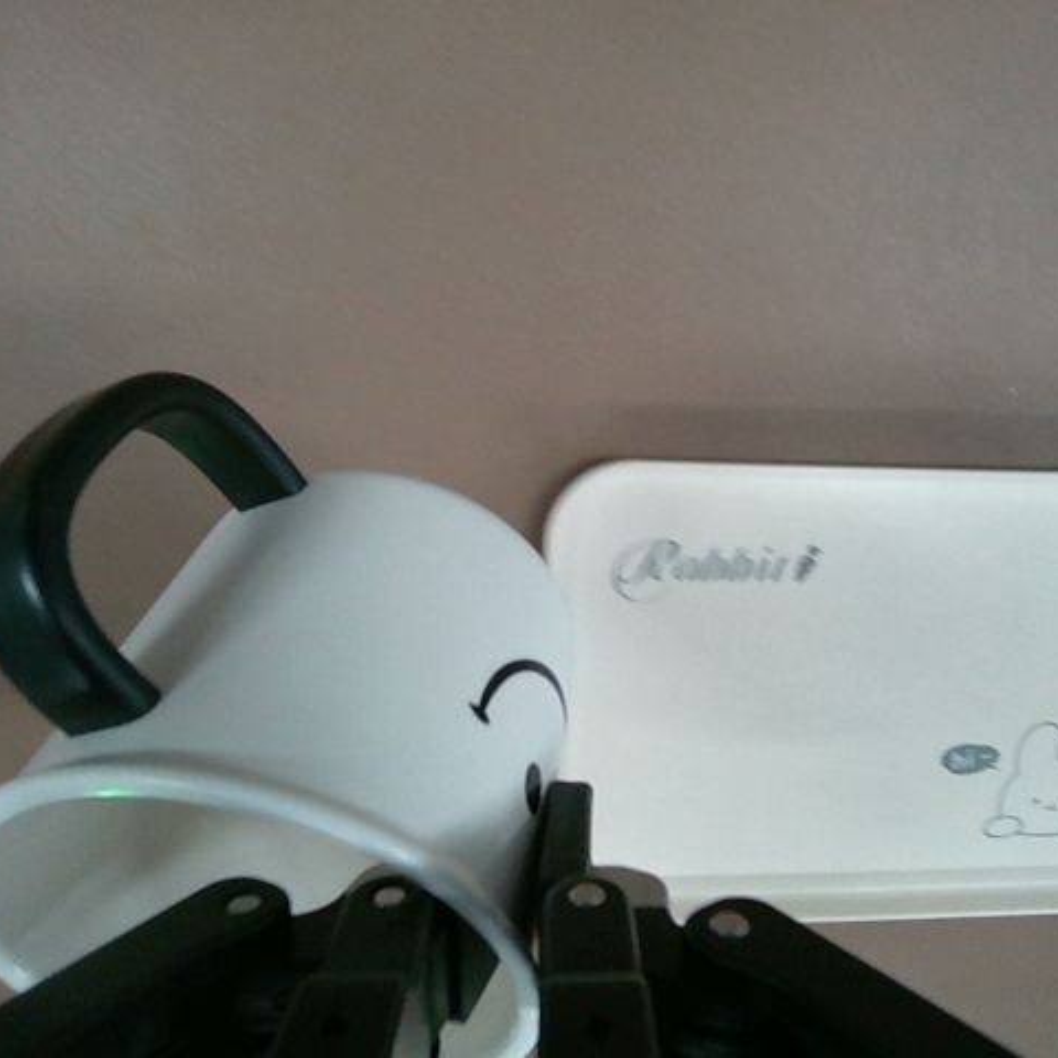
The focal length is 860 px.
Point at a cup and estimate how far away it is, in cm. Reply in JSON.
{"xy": [336, 704], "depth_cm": 12.3}
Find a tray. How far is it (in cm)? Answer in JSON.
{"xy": [882, 693], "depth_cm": 38.3}
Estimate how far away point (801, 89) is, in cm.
31.3
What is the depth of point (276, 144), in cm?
30.4
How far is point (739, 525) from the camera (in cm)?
35.4
